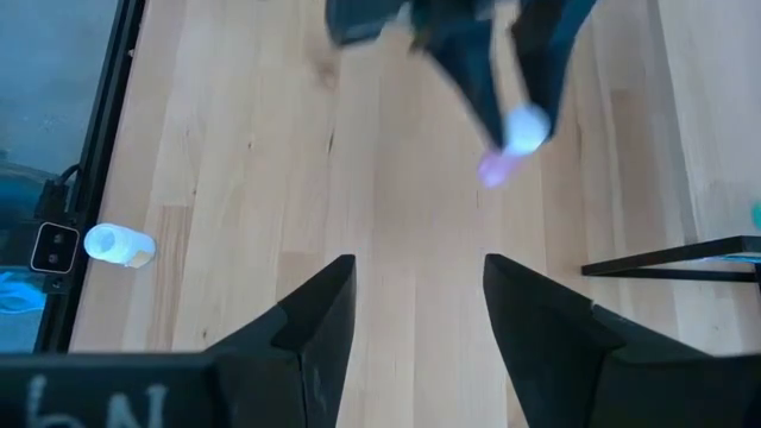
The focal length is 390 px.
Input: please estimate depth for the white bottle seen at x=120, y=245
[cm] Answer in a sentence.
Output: The white bottle seen at x=120, y=245 appears at a camera distance of 33.7 cm.
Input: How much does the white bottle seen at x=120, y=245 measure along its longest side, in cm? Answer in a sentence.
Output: In real life, the white bottle seen at x=120, y=245 is about 6.4 cm long.
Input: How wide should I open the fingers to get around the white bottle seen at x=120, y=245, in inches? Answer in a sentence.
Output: The white bottle seen at x=120, y=245 has a width of 1.3 in.
